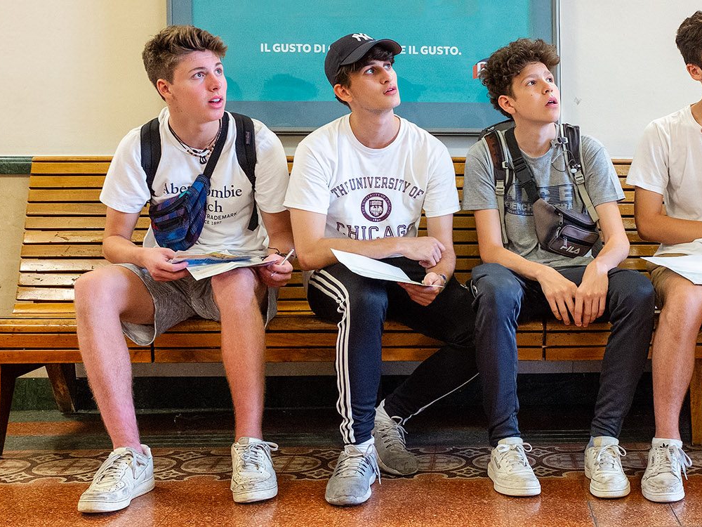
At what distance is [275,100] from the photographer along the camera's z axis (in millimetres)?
3329

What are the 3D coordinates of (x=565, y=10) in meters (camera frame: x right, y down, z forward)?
(0.99, -1.17, 3.26)

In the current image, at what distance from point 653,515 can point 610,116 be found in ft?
6.43

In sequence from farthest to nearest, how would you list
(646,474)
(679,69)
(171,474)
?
(679,69) → (171,474) → (646,474)

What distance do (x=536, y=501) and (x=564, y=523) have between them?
0.55 feet

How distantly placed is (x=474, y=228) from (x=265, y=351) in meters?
1.21

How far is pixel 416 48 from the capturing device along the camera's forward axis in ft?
10.7

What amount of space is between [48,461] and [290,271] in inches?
43.8

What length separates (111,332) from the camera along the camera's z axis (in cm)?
230

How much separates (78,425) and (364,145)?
1.74 m

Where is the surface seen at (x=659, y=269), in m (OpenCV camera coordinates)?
(1.07, 0.02, 2.42)

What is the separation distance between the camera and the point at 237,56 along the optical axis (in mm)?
3319

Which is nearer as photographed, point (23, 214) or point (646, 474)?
point (646, 474)

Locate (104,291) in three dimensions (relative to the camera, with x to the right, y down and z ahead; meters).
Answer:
(-0.75, 0.09, 2.31)

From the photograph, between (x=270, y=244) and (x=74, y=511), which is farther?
(x=270, y=244)

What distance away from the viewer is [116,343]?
231 cm

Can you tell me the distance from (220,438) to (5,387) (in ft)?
2.56

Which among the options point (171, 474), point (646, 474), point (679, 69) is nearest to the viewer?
point (646, 474)

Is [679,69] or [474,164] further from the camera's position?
[679,69]

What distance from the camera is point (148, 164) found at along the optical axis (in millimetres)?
2535

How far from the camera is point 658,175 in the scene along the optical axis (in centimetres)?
253

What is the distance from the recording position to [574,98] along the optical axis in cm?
329

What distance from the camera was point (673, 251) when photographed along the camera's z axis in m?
2.44
